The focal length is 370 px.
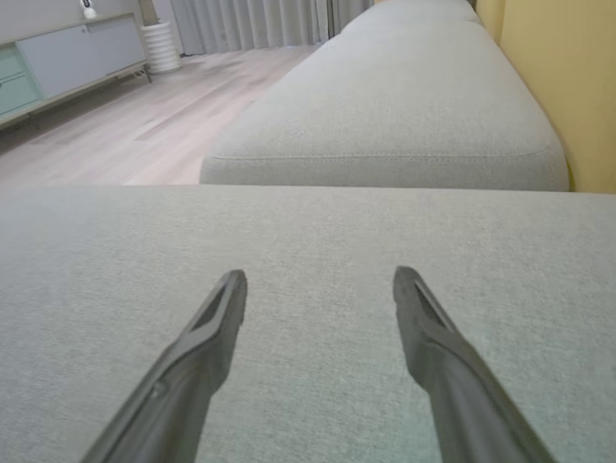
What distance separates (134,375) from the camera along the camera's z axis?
0.652 feet

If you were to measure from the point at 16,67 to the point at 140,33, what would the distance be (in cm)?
110.5

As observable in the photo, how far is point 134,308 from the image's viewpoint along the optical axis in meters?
0.24

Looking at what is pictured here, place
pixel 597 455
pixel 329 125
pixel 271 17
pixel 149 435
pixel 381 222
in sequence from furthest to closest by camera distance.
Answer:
pixel 271 17, pixel 329 125, pixel 381 222, pixel 597 455, pixel 149 435

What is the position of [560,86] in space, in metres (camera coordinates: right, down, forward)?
(0.399, -0.229, 0.569)

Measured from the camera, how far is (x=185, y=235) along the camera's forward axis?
319mm

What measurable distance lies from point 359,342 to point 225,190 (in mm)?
263

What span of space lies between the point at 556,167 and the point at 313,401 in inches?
18.82

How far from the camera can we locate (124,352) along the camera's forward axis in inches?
8.45

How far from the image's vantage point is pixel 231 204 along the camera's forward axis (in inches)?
14.56

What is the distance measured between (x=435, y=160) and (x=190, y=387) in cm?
48.2

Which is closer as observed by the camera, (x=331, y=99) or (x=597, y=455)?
(x=597, y=455)

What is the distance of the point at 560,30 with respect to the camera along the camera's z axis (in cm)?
60.2

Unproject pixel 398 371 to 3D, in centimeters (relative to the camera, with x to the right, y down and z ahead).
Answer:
(4.5, 7.0, 17.7)

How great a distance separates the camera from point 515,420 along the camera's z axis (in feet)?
0.20

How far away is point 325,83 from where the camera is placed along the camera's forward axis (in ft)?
2.41

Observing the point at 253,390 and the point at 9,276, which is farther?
the point at 9,276

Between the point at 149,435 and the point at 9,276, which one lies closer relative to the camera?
the point at 149,435

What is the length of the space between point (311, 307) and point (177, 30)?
14.430 ft

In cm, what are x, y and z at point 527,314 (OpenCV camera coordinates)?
(12.1, 4.6, 19.4)

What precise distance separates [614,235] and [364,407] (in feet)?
0.73

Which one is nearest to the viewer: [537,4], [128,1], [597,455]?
[597,455]

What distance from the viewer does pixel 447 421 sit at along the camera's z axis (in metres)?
0.07
